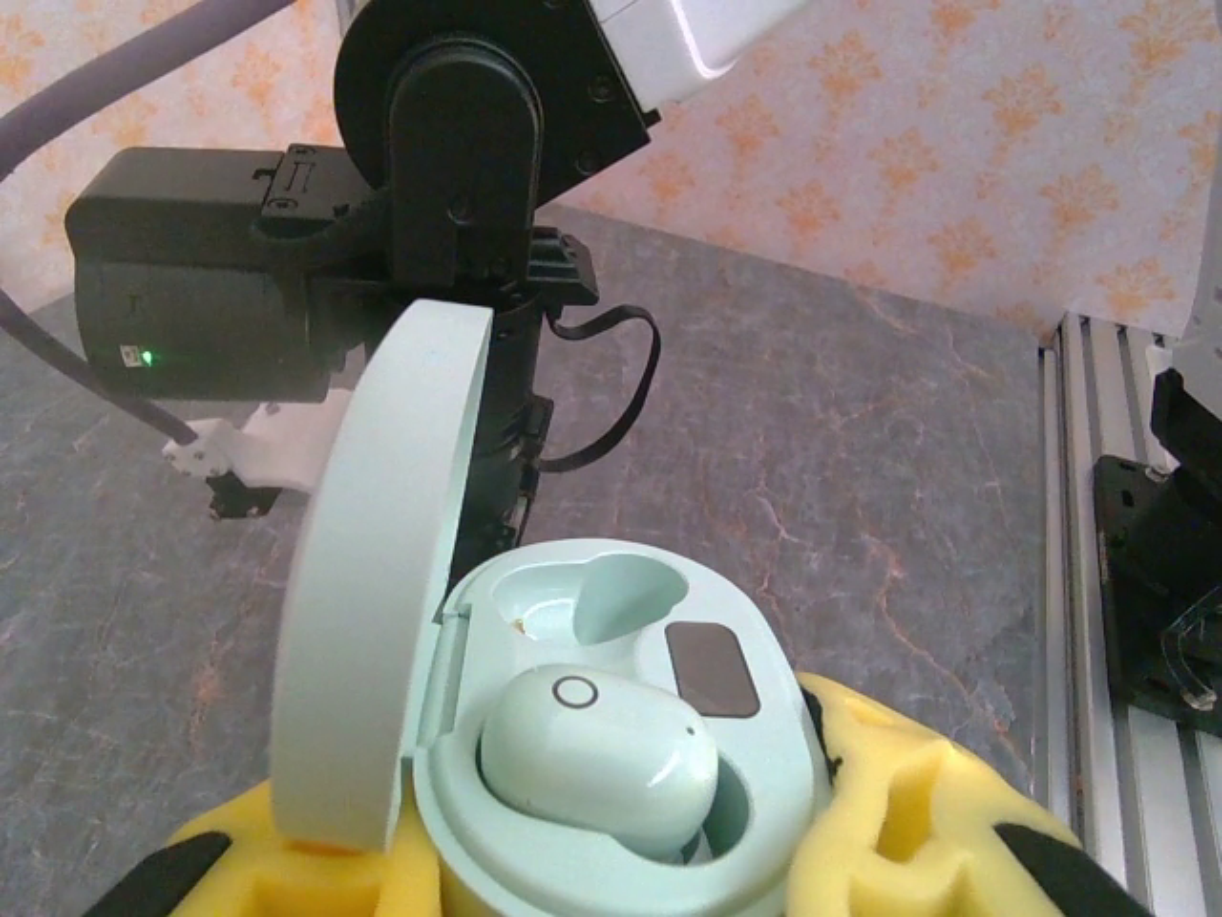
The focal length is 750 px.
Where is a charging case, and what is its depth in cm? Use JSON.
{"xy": [396, 667], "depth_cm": 5.4}
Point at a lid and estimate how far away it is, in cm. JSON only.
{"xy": [379, 530], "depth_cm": 5.6}
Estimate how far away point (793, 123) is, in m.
0.664
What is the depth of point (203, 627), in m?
0.364
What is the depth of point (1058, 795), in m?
0.333
